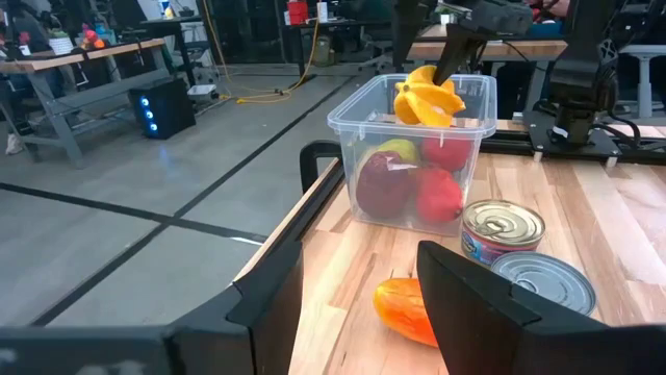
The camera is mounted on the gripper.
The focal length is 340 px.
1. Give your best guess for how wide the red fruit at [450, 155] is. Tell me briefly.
Best guess: 46 mm.
